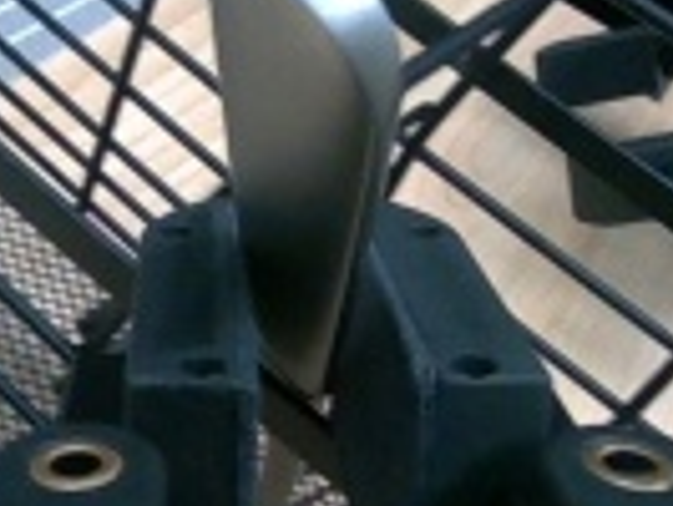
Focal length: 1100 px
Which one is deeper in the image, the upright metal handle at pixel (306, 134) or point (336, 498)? point (336, 498)
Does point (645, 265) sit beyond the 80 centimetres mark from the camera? no
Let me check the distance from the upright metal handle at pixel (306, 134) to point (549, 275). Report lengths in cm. 28.5 centimetres
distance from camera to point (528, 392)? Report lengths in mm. 80 millimetres
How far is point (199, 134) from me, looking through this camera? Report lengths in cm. 34.0 centimetres
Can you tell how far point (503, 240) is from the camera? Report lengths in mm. 360 millimetres
